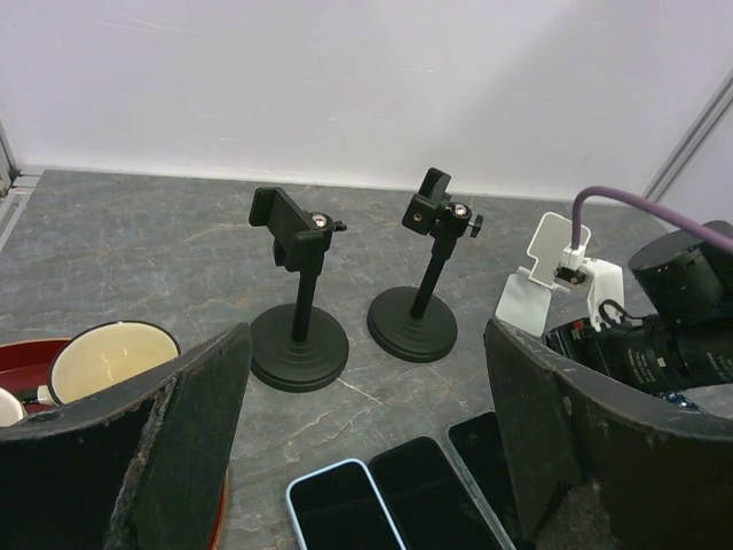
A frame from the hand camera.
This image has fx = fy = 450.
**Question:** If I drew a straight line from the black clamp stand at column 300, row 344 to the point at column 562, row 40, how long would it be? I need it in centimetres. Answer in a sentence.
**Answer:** Measured point to point, the black clamp stand at column 300, row 344 and the point at column 562, row 40 are 63 cm apart.

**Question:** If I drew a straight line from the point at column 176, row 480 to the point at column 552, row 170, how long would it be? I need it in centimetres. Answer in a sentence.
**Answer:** Measured point to point, the point at column 176, row 480 and the point at column 552, row 170 are 92 cm apart.

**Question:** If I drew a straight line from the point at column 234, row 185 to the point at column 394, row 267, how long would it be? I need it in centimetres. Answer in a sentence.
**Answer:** Measured point to point, the point at column 234, row 185 and the point at column 394, row 267 are 28 cm apart.

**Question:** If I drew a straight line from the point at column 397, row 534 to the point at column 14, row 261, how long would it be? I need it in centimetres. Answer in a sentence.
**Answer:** Measured point to point, the point at column 397, row 534 and the point at column 14, row 261 are 50 cm apart.

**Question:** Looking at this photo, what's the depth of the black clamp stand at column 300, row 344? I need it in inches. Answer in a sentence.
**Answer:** In camera coordinates, the black clamp stand at column 300, row 344 has a depth of 19 in.

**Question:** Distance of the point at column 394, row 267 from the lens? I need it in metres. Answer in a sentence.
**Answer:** From the lens, the point at column 394, row 267 is about 0.63 m away.

